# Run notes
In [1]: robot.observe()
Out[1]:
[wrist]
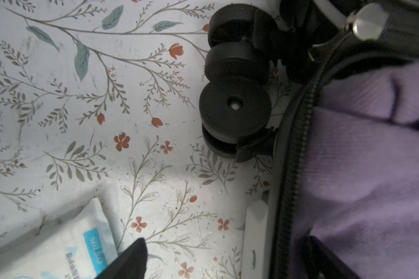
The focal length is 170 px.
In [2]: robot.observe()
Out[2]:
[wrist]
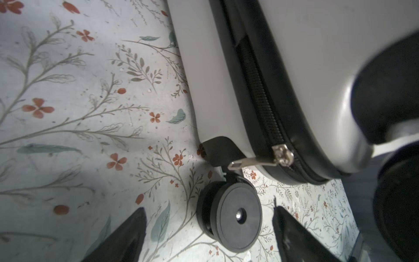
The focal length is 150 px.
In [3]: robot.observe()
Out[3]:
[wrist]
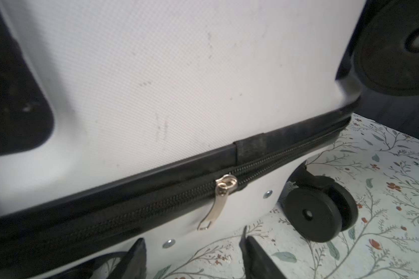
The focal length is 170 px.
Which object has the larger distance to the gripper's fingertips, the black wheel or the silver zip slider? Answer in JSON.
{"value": "black wheel"}
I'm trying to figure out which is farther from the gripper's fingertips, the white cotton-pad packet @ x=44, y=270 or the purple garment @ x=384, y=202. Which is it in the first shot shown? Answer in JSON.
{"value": "white cotton-pad packet"}
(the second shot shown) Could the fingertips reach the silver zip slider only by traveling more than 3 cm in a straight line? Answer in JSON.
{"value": true}
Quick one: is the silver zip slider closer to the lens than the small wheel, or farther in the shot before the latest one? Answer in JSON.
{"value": "closer"}
